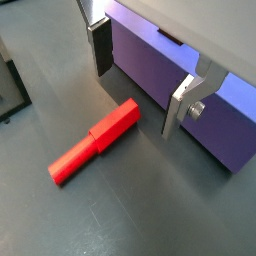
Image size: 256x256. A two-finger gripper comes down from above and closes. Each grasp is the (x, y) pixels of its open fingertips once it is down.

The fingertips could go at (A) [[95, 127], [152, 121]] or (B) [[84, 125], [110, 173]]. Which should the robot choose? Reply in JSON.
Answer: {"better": "B", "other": "slips"}

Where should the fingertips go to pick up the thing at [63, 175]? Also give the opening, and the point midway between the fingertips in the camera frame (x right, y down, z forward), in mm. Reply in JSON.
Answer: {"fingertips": [[89, 128], [111, 162]], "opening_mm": 41, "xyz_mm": [-26, 13, 163]}

